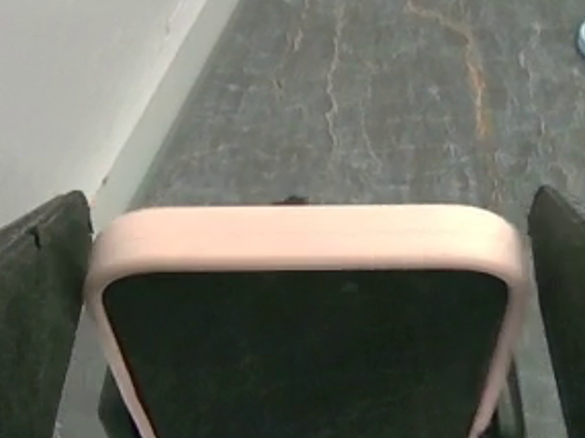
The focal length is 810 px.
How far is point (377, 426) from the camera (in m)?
0.163
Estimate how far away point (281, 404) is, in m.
0.159
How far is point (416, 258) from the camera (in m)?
0.127
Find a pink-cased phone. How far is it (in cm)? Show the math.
Position in the image: (305, 377)
Edge pixels: (113, 377), (510, 377)
Apparent size = 510 - 113 = 397 px
Actual size ≈ 7.6 cm
Depth = focal length · actual size / apparent size = 810 · 7.6 / 397 = 15.5 cm
